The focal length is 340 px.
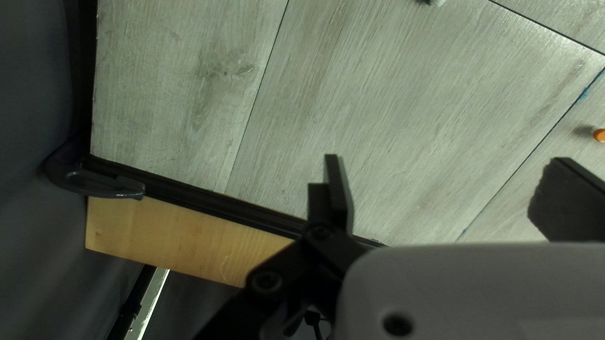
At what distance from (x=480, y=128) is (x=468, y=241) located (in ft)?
0.55

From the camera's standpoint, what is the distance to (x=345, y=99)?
0.35 metres

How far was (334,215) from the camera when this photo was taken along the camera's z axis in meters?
0.11

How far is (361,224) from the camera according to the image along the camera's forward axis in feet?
1.44

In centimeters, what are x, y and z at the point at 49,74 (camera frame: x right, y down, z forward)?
(-24.1, -9.2, 32.7)

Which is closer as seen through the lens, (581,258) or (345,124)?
(581,258)

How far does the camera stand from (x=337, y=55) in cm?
32.7

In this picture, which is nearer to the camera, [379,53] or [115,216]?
[379,53]

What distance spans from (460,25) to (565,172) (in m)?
0.23

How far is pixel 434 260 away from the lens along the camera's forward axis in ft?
0.26

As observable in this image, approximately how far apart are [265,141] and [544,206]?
277 mm

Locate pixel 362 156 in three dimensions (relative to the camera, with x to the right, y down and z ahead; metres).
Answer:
(0.071, -0.015, 0.386)

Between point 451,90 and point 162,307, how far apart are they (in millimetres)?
617

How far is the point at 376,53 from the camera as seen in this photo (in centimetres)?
32.6

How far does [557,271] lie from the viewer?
74 millimetres

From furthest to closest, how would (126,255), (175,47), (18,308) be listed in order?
(126,255) > (18,308) > (175,47)

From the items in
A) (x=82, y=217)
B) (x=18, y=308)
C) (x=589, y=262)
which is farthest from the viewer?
(x=82, y=217)

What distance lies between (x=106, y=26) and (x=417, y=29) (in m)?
0.29

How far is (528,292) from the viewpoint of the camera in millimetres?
70

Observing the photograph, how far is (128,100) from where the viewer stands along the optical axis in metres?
0.35

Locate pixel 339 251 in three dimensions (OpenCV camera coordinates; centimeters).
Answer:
(1.1, 2.4, 9.9)

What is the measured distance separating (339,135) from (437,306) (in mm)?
311

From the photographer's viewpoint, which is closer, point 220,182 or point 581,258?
point 581,258
